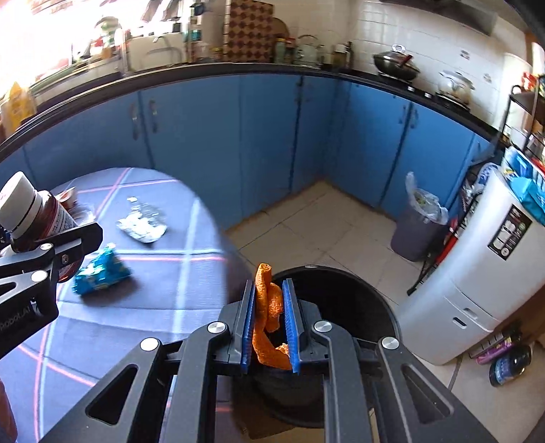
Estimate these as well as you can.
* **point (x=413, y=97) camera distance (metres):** 0.825
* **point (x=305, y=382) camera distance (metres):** 0.328
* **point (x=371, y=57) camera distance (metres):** 1.212
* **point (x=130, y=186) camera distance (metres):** 0.319
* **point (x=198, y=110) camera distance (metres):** 0.634
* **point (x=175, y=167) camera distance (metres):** 0.686
